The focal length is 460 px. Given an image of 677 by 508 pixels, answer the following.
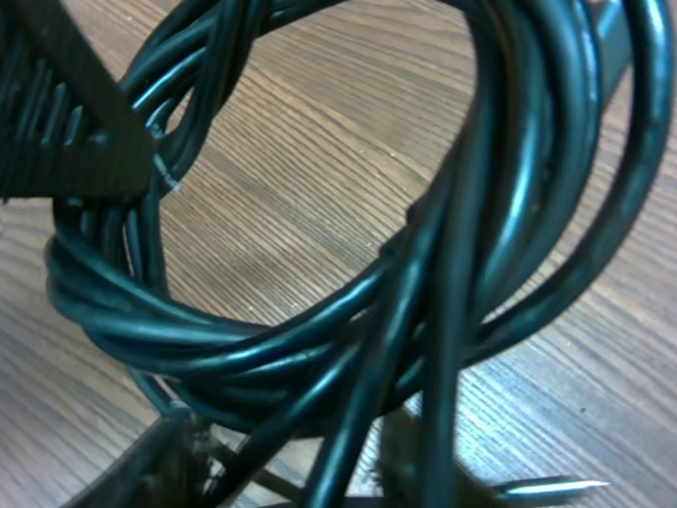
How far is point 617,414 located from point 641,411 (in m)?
0.01

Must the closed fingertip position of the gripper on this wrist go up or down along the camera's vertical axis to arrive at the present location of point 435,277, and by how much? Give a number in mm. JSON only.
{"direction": "up", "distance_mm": 31}

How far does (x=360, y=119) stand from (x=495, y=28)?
0.23 m

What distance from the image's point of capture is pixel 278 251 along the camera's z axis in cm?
26.2

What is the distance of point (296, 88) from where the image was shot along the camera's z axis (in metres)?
0.31

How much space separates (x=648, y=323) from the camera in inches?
10.01

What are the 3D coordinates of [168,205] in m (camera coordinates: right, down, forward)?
(-0.104, -0.030, 0.272)

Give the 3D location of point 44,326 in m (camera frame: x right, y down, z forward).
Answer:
(-0.161, 0.040, 0.238)

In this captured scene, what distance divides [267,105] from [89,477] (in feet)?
0.79

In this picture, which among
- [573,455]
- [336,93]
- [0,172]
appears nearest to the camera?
[0,172]

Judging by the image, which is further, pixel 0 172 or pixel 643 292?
pixel 643 292

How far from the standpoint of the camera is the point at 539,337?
0.25 metres

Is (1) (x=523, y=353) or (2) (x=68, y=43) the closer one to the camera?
(2) (x=68, y=43)

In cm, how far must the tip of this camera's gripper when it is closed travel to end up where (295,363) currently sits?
2.1

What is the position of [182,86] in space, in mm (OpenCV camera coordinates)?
(-36, -39, 104)

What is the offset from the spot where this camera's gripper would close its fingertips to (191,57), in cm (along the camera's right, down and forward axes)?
(-2.5, -7.9, 0.6)

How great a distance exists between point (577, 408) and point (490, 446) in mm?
49

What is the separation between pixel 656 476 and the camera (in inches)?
8.79

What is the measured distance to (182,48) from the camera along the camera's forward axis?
0.10 metres

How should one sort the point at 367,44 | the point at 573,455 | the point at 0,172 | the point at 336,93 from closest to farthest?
the point at 0,172
the point at 573,455
the point at 336,93
the point at 367,44

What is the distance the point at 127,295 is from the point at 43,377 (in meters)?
0.19

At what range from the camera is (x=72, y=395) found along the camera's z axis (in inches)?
8.83

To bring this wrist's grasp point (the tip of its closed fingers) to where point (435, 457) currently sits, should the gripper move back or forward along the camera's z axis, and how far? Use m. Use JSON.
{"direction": "back", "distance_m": 0.026}

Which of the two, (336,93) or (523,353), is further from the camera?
(336,93)

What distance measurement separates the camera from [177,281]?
252 mm

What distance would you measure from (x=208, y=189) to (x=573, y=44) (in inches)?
9.23

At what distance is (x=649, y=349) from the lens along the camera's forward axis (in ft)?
0.81
